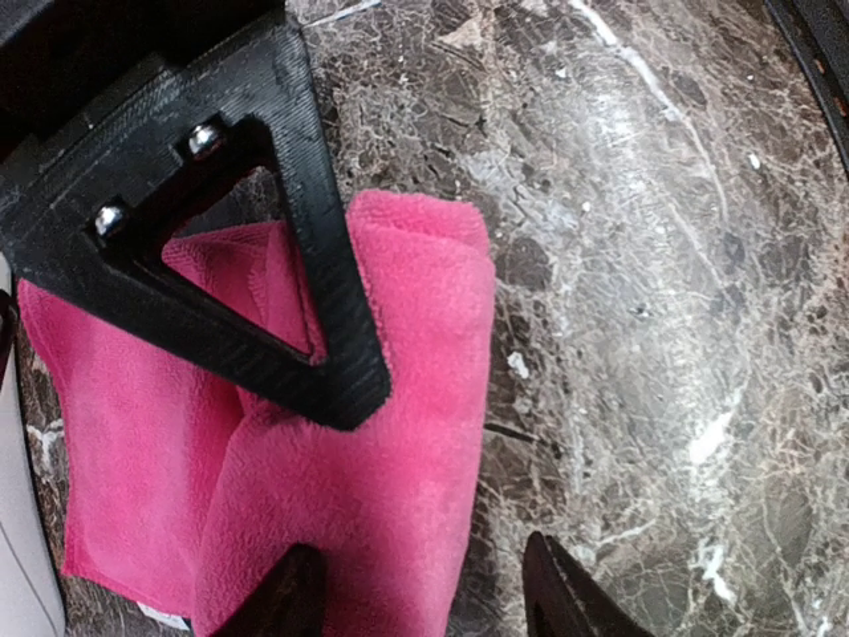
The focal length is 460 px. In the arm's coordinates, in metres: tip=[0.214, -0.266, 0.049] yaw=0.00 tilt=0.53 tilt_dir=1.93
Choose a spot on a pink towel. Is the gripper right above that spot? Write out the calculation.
Pink towel: pixel (199, 481)
Spot straight below the gripper: (424, 561)
Error right in the picture ≈ -0.081 m
Error up in the picture ≈ 0.005 m
Picture right, in the arm's axes = (cos(yaw), sin(yaw)) = (cos(0.00), sin(0.00)) = (1.000, 0.000)
Picture up, in the arm's axes = (-sin(yaw), cos(yaw)) = (0.000, 1.000)
Move = error right * picture right + error up * picture up = -0.081 * (1.000, 0.000) + 0.005 * (0.000, 1.000) = (-0.081, 0.005) m
Target = tip + move = (0.214, -0.266) + (-0.081, 0.005) = (0.133, -0.261) m
Length of the move = sqrt((-0.081)^2 + 0.005^2) = 0.081 m
Lined up (within 0.02 m)? 0.081 >= 0.02, so no
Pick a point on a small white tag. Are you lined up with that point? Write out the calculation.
Small white tag: pixel (169, 620)
Spot straight below the gripper: (424, 561)
Error right in the picture ≈ -0.126 m
Error up in the picture ≈ -0.074 m
Picture right, in the arm's axes = (cos(yaw), sin(yaw)) = (cos(0.00), sin(0.00)) = (1.000, 0.000)
Picture up, in the arm's axes = (-sin(yaw), cos(yaw)) = (0.000, 1.000)
Move = error right * picture right + error up * picture up = -0.126 * (1.000, 0.000) + (-0.074) * (0.000, 1.000) = (-0.126, -0.074) m
Target = tip + move = (0.214, -0.266) + (-0.126, -0.074) = (0.088, -0.340) m
Length of the move = sqrt((-0.126)^2 + (-0.074)^2) = 0.146 m
Lined up (within 0.02 m)? 0.146 >= 0.02, so no
